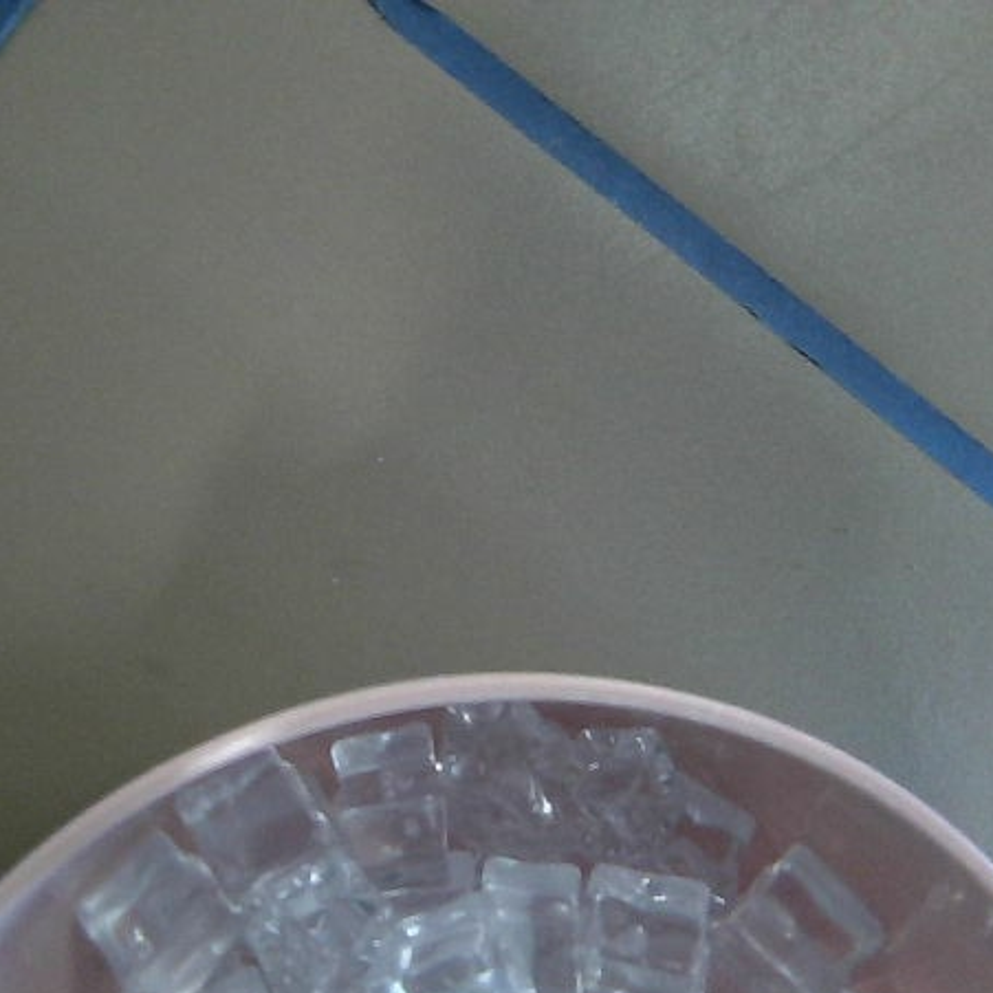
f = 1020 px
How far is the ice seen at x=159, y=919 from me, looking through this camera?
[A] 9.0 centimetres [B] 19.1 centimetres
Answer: B
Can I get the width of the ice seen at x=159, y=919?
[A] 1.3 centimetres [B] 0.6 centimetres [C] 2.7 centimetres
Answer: C
